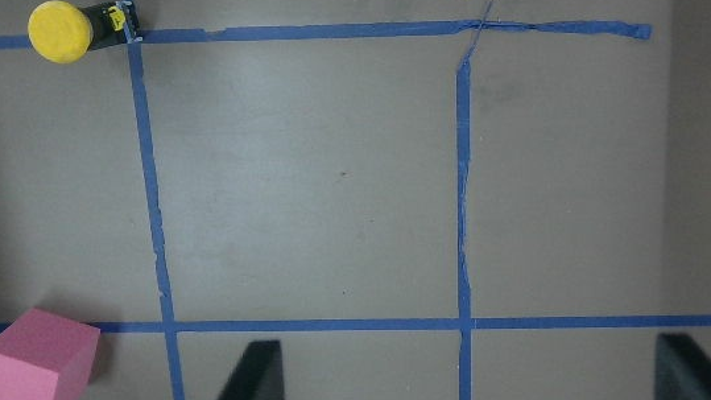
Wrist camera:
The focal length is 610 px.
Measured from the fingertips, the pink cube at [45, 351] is 0.436 m away.
